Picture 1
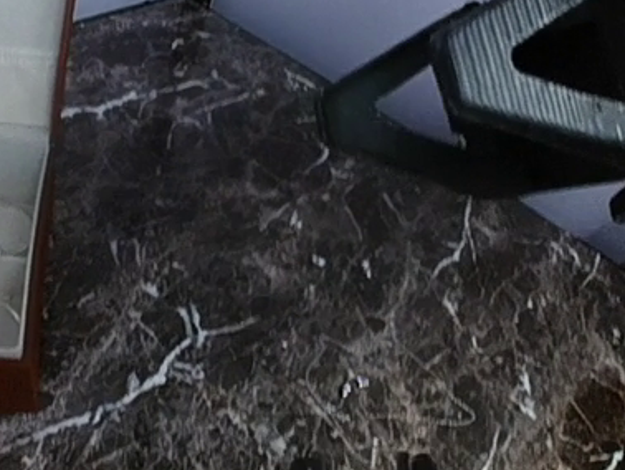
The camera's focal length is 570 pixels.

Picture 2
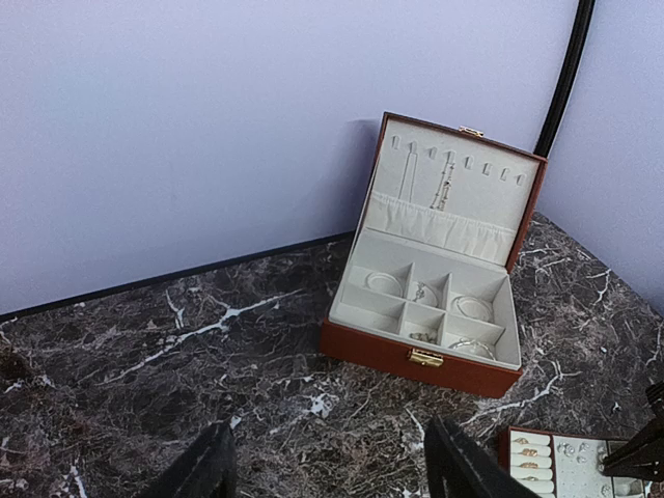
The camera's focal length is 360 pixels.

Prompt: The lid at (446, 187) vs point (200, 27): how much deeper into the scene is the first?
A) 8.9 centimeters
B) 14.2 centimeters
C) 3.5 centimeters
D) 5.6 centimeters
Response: B) 14.2 centimeters

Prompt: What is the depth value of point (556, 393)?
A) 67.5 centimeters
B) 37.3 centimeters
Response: B) 37.3 centimeters

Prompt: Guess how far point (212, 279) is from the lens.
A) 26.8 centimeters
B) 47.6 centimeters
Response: B) 47.6 centimeters

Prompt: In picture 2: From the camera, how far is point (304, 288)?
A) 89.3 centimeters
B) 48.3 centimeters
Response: B) 48.3 centimeters

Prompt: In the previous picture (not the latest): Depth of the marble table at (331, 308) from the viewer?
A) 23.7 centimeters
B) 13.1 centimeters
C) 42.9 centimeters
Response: C) 42.9 centimeters

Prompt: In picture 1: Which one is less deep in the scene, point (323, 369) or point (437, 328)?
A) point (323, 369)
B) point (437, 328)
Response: A) point (323, 369)

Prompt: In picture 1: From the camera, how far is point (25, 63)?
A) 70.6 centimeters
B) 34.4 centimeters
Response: B) 34.4 centimeters

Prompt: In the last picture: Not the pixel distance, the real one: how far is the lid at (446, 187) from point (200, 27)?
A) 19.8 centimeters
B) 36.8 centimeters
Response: B) 36.8 centimeters

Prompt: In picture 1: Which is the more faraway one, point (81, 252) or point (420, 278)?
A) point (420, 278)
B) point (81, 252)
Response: A) point (420, 278)

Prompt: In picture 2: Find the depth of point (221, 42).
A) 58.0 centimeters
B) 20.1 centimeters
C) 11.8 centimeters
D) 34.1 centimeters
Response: D) 34.1 centimeters

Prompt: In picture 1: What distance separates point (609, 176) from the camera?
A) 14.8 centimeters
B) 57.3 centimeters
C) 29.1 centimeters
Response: A) 14.8 centimeters

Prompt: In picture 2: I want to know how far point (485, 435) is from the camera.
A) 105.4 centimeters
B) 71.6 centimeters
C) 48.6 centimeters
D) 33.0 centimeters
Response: D) 33.0 centimeters

